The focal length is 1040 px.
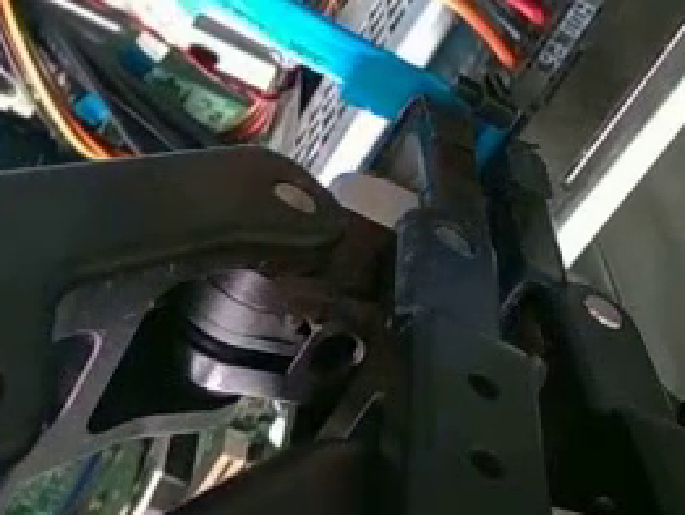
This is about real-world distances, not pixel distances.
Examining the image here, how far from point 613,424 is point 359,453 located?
28mm

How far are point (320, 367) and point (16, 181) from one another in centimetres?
3.7

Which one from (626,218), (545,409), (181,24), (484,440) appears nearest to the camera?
(484,440)

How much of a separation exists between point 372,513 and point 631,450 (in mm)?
28

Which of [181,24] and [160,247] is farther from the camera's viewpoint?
[181,24]

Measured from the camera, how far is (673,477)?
0.09 metres

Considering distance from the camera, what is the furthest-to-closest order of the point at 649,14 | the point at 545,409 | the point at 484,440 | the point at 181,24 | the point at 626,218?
the point at 626,218, the point at 181,24, the point at 649,14, the point at 545,409, the point at 484,440

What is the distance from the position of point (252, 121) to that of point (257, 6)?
0.10m

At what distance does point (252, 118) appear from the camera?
25.9 centimetres

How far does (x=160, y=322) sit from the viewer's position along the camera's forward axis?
0.349 ft

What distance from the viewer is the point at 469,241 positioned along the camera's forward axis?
121 millimetres

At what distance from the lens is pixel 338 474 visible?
0.08 m

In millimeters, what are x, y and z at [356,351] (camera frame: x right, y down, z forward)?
(2, 10, 111)

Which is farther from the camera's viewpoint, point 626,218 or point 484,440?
point 626,218

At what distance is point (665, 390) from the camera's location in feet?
0.38

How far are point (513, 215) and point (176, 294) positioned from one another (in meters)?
0.05

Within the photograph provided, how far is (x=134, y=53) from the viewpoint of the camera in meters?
0.26

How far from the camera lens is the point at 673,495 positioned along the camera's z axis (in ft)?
0.29

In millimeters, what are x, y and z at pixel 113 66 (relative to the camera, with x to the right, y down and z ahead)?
(-56, -47, 255)

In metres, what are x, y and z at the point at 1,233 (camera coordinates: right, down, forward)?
(-0.028, -0.002, 0.086)

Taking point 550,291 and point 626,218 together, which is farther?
point 626,218

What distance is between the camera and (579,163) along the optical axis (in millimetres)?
168
